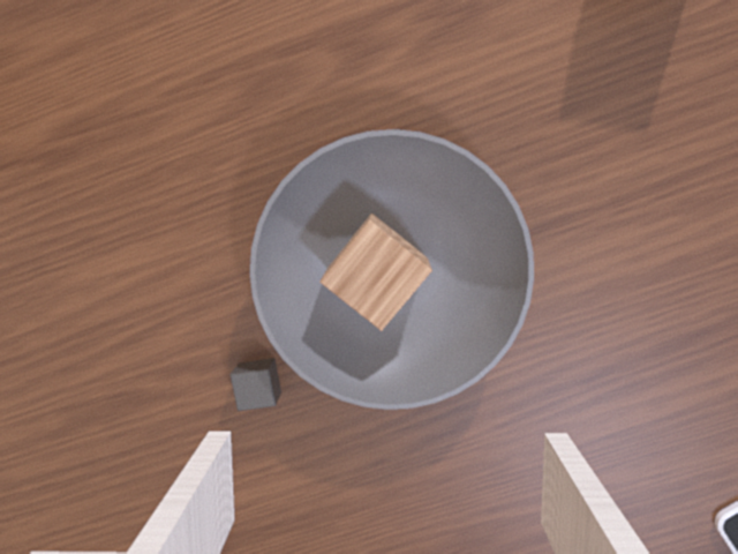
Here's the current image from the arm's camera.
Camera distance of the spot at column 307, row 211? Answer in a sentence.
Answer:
It's roughly 40.3 cm from the lens.
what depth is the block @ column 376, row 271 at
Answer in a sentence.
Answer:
That's 37.3 cm.
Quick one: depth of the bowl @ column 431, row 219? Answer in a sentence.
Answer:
It's about 41.4 cm away.
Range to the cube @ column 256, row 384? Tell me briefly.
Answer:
Estimated at 41.6 cm.
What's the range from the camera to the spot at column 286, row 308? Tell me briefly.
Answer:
Close to 40.8 cm.
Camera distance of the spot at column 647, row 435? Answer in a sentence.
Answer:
I'd estimate 44.1 cm.
